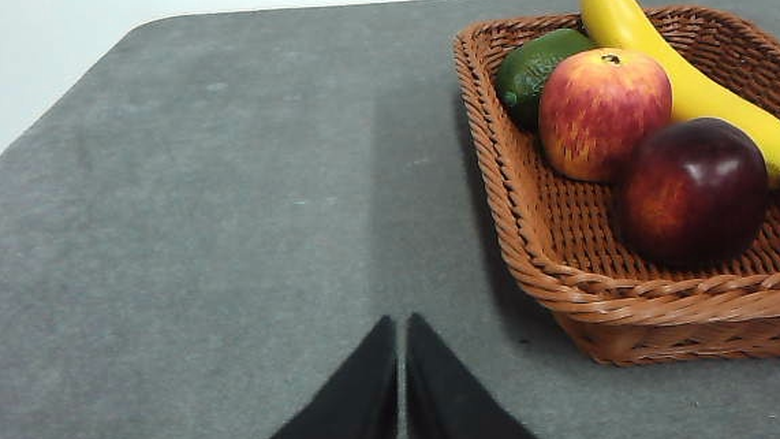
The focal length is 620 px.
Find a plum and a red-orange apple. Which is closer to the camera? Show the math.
Plum: pixel (694, 193), depth ≈ 25.7 cm
Red-orange apple: pixel (604, 111), depth ≈ 31.7 cm
Compare the depths: 25.7 < 31.7
Answer: plum
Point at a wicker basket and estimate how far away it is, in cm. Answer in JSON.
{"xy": [599, 293], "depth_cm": 21.0}
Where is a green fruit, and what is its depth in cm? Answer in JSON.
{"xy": [537, 67], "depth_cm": 38.3}
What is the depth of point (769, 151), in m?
0.31
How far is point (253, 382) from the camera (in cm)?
26.1
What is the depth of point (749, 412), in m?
0.24
